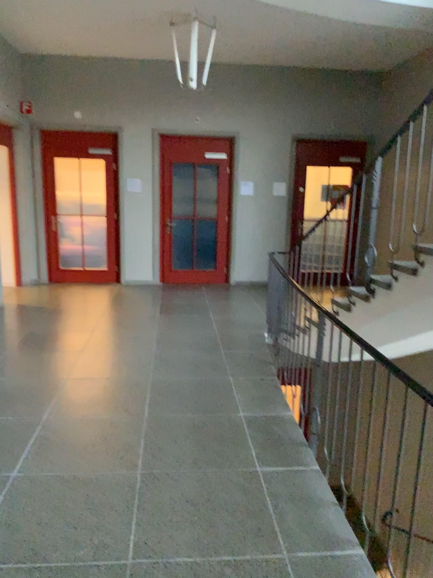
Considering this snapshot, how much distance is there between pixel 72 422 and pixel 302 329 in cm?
166

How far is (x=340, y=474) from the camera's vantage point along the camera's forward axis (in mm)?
2381

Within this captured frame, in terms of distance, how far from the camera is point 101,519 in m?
2.29

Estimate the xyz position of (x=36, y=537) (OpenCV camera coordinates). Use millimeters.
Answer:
(-810, 1148, 2162)

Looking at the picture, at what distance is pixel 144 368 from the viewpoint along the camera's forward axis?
414 cm

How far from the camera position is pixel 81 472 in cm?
266

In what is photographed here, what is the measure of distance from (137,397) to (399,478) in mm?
2188

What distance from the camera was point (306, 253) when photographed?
15.5 ft

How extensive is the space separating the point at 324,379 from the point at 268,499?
72 cm

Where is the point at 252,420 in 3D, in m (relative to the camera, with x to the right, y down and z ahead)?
(0.26, 0.95, 3.32)

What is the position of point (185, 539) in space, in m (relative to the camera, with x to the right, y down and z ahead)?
(-0.14, 1.17, 2.18)

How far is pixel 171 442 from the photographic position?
299 centimetres

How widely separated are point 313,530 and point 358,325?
1989 mm

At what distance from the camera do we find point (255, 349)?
4.67m

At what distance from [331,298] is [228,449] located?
166 cm

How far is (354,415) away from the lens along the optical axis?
90.7 inches

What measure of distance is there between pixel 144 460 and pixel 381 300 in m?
2.10

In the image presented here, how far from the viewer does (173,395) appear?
365 cm
